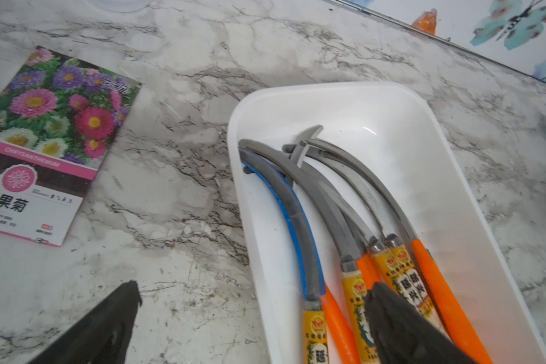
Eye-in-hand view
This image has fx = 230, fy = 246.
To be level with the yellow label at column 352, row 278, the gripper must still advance 9.2 centimetres.
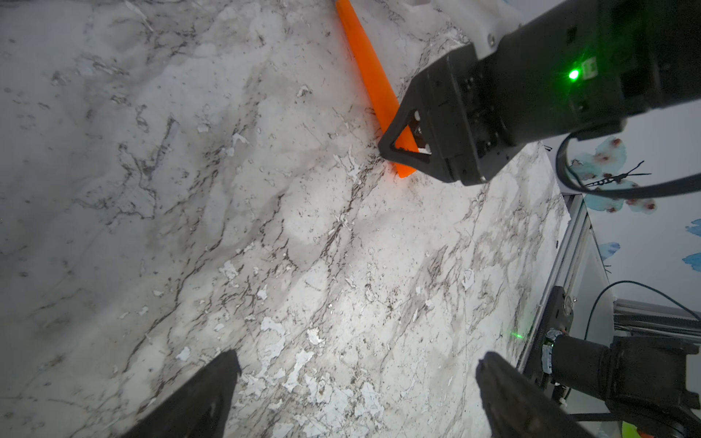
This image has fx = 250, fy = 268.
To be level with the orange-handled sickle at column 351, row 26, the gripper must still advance 19.7 centimetres.
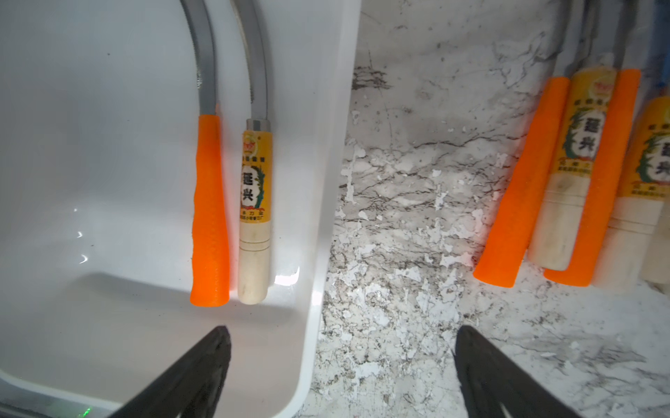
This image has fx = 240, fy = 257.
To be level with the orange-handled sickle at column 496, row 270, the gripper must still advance 7.7 centimetres.
